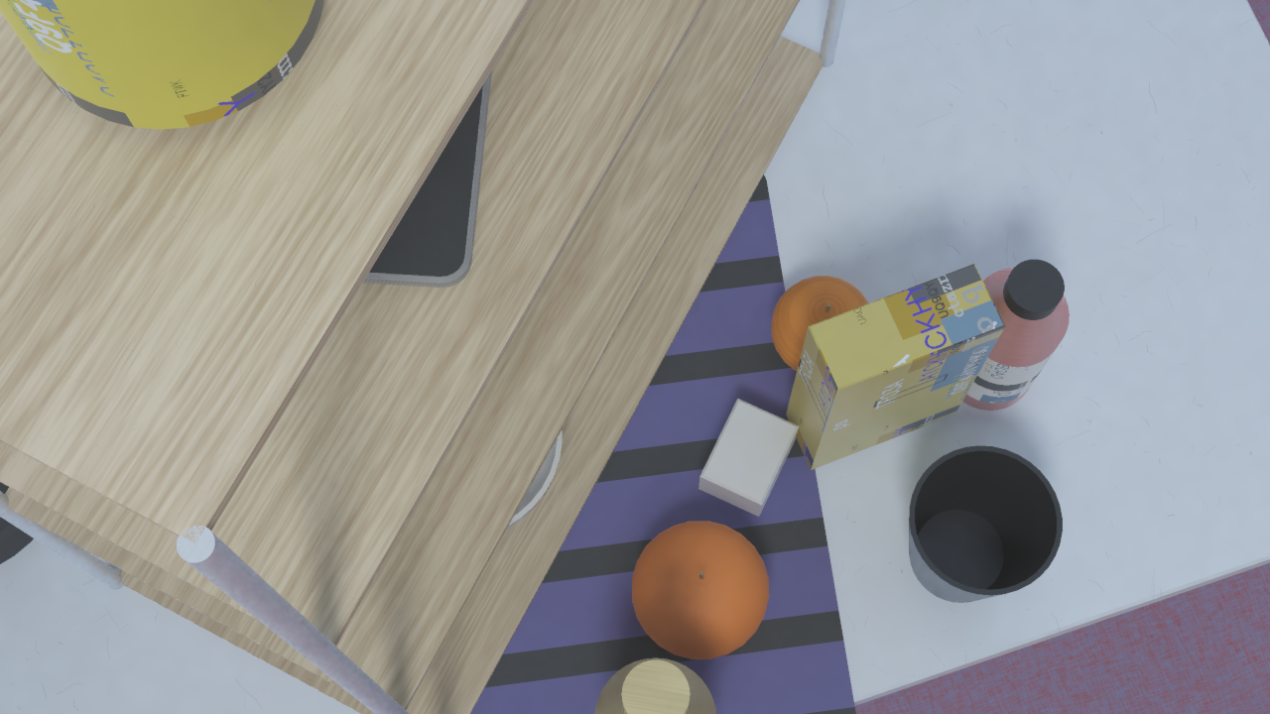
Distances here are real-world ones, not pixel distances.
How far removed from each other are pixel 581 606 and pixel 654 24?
0.42 meters

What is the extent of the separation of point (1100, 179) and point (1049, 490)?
0.25m

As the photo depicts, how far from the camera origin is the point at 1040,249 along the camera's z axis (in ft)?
3.54

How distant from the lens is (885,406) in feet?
3.13

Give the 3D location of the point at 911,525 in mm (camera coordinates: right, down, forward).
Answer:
(148, 90, 935)

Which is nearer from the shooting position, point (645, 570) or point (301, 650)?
point (301, 650)

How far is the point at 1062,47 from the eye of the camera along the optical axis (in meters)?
1.12

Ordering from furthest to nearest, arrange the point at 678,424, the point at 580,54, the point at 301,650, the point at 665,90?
1. the point at 678,424
2. the point at 665,90
3. the point at 580,54
4. the point at 301,650

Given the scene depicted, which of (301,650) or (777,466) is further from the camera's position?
(777,466)

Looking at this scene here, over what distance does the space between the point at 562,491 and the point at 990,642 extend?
26.3 centimetres

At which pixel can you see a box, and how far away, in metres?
[891, 365], 0.887 metres

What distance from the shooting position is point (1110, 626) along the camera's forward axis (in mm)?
1647

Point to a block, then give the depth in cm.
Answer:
(748, 457), 100.5 cm

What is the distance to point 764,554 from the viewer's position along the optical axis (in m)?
1.02

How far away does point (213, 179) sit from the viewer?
479 mm

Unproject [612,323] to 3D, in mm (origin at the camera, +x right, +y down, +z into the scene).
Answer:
(-11, -16, 863)

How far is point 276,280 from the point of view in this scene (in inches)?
18.48

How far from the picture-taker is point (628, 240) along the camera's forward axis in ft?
2.88

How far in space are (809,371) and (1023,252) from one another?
0.22 meters
